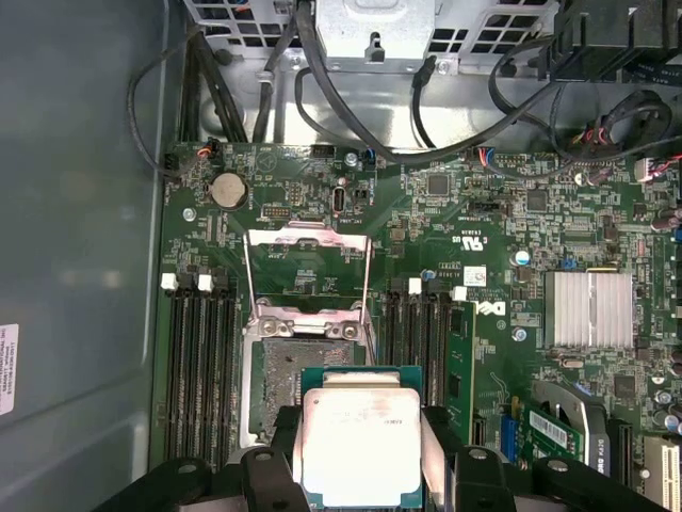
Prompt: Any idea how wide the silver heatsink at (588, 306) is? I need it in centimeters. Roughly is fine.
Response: Approx. 5 cm.

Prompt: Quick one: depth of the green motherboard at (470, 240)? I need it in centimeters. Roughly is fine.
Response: Approx. 25 cm.

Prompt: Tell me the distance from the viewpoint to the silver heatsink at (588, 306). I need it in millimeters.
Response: Approx. 231 mm.

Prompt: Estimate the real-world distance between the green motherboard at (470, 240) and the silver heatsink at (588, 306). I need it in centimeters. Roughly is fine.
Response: Approx. 7 cm.

